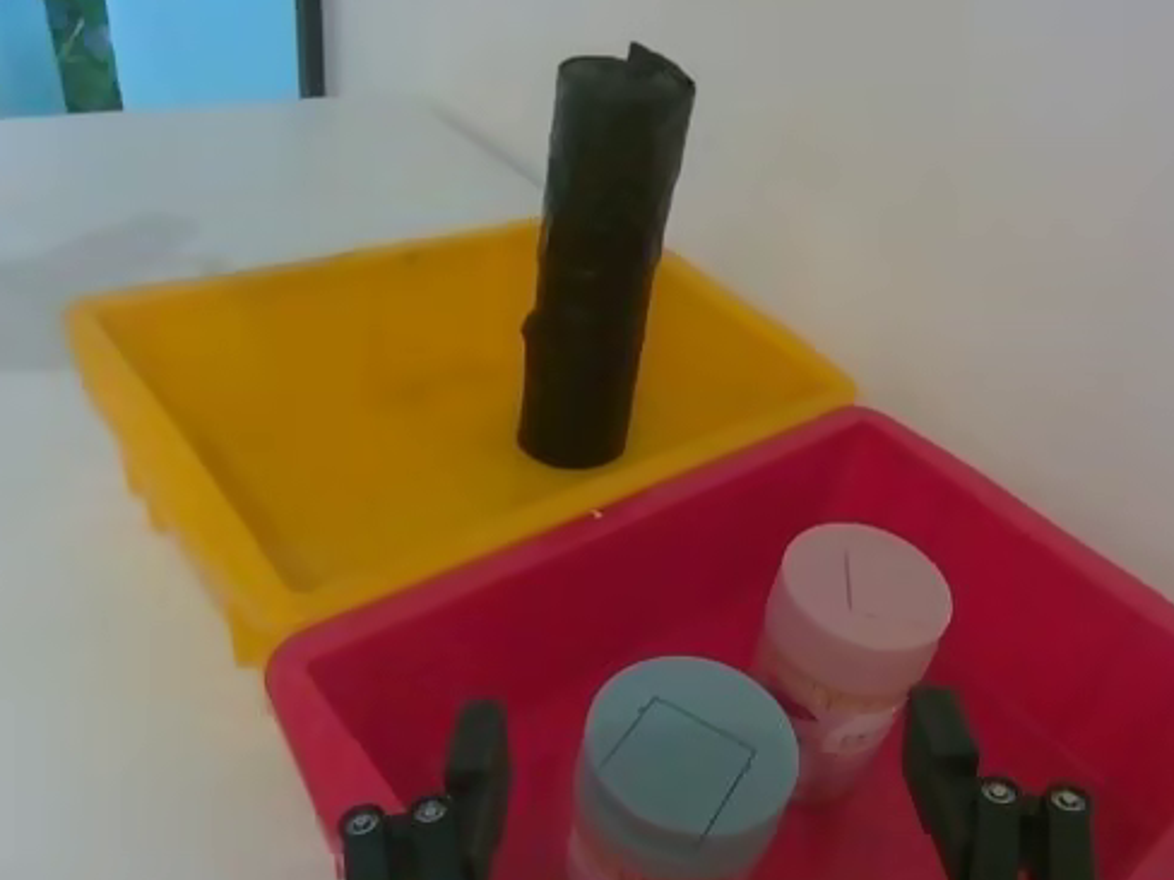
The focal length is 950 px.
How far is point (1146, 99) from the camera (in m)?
0.352
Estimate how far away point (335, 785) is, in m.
0.209
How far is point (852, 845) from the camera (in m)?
0.298
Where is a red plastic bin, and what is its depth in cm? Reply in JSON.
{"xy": [1091, 686], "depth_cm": 32.2}
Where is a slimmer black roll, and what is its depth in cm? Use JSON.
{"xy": [621, 109], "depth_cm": 31.4}
